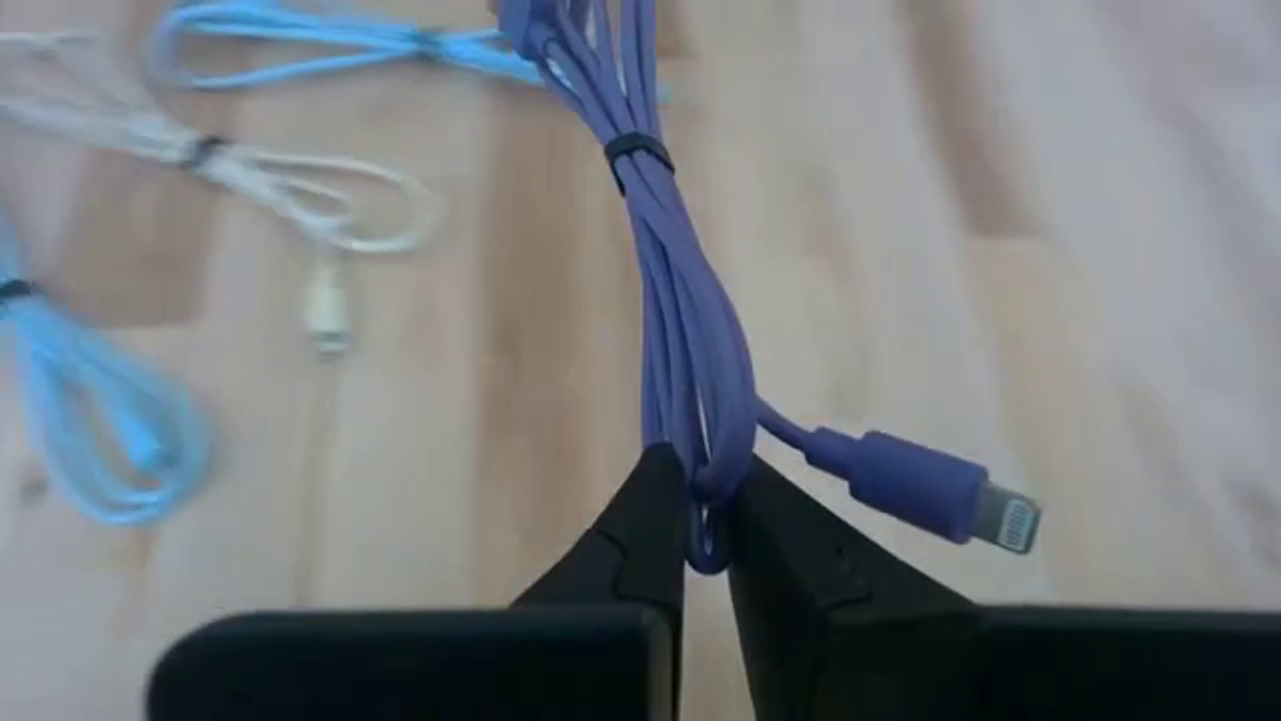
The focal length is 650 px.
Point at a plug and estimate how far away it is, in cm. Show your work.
Pixel: (913, 481)
Endpoints: (908, 521), (936, 450)
Size in pixels = √((936 − 908)² + (521 − 450)²) = 76 px
Real size ≈ 1.2 cm
Distance = focal length × real size / size in pixels = 650 × 1.2 / 76 = 10.3 cm
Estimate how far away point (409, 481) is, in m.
0.192
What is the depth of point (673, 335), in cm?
11.2
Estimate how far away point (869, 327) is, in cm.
22.5
